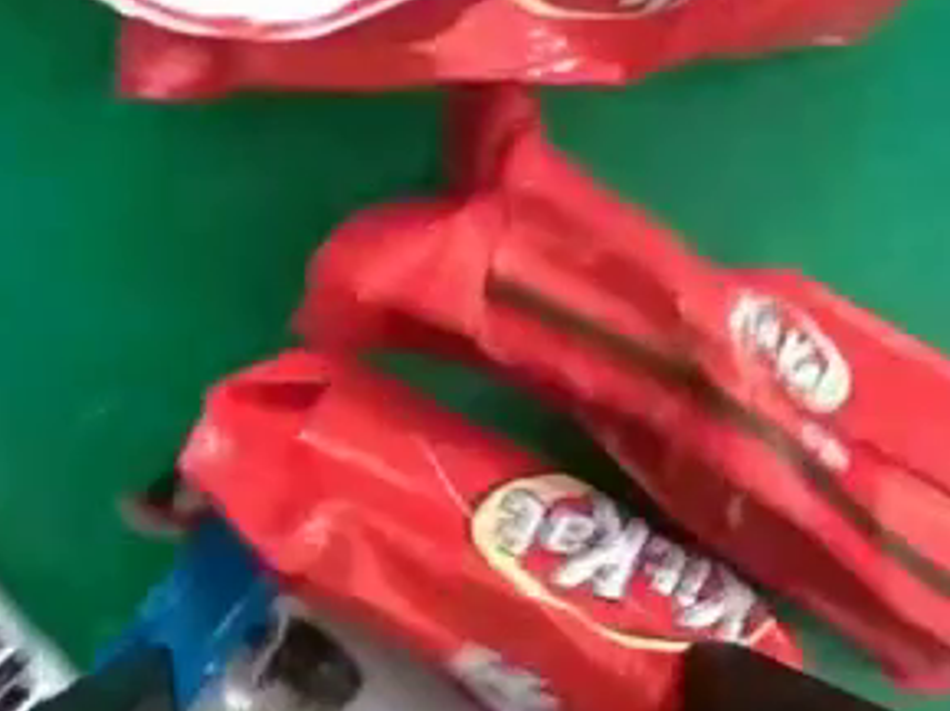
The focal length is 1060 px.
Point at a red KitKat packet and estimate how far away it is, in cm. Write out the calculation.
Position in the image: (407, 519)
Opposite edges: (212, 388), (684, 691)
Size in the image = √((684 − 212)² + (691 − 388)²) = 561 px
Real size ≈ 5.6 cm
Distance = focal length × real size ÷ size in the image = 1060 × 5.6 ÷ 561 = 10.6 cm
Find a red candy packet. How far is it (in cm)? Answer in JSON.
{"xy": [335, 1], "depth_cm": 9.8}
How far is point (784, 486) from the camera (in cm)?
10.5
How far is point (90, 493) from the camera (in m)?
0.121
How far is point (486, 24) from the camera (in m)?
0.100
